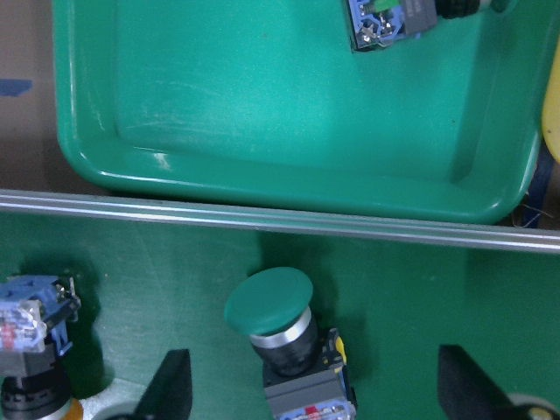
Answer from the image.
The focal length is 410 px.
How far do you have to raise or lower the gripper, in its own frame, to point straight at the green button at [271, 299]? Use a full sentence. Viewed through the wrist-mounted camera, the green button at [271, 299] is displaced vertically from the gripper's boresight by 1.7 centimeters up.
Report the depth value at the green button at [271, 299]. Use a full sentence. In this image, the depth of the green button at [271, 299] is roughly 17.6 centimeters.
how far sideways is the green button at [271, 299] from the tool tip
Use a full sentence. The off-center distance of the green button at [271, 299] from the gripper centerline is 1.6 centimeters to the left.
